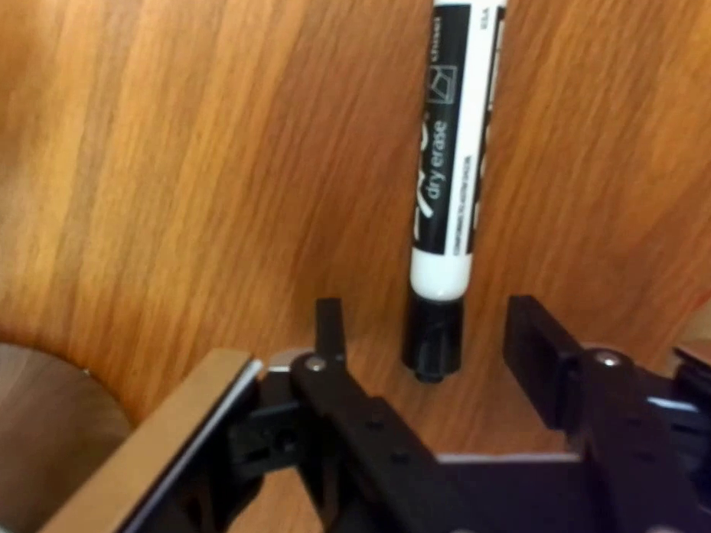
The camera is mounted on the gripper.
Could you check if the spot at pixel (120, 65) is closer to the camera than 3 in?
no
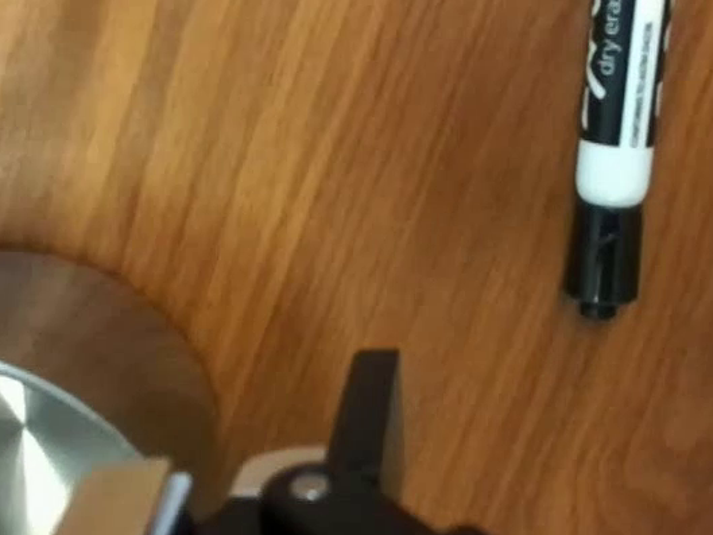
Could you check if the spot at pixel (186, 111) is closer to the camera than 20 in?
yes
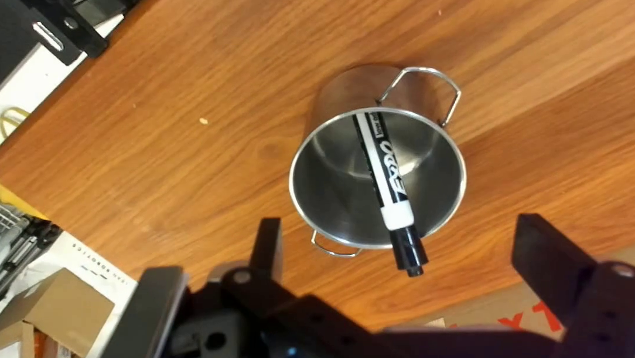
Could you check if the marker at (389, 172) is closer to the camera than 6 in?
no
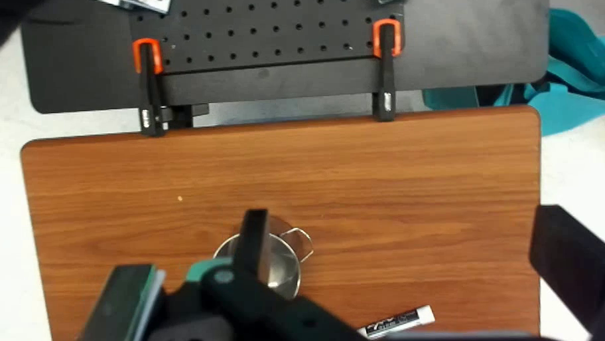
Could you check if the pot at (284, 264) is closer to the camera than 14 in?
no
